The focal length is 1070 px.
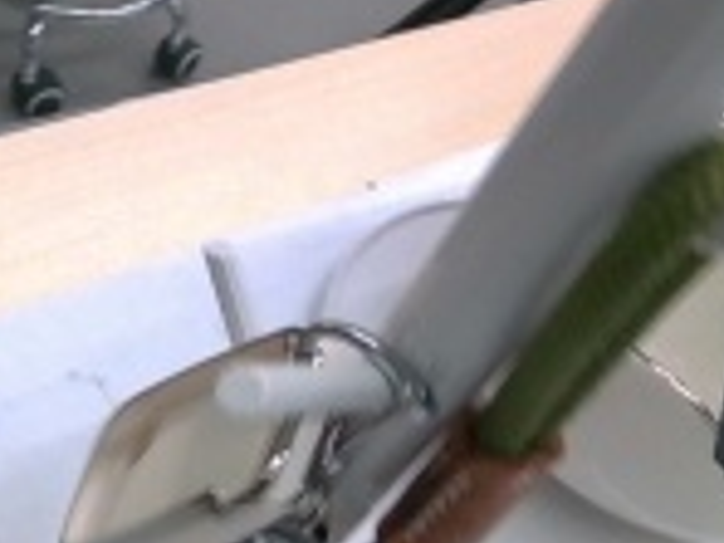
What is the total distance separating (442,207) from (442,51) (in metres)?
0.150

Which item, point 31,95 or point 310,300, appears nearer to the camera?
point 310,300

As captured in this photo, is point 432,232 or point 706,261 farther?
point 432,232

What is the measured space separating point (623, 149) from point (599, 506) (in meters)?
0.206

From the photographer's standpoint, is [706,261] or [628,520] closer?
[706,261]

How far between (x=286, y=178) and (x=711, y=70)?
1.017 feet

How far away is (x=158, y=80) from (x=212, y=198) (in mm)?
989

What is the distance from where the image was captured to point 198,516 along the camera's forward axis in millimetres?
185

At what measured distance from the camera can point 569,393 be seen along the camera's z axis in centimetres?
17.2

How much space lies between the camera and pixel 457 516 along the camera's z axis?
190 millimetres

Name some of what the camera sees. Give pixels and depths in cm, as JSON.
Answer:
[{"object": "green corded strap", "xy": [613, 286], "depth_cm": 14.6}]

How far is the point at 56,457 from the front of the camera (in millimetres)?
299

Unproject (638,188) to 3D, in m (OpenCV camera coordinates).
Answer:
(0.033, -0.011, 0.142)

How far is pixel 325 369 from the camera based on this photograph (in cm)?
16.5

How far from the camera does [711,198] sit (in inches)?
5.41

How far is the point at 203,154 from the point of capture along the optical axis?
1.387ft

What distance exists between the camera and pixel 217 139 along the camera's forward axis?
1.415 ft

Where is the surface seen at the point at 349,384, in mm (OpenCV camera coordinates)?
(-3, 17, 169)
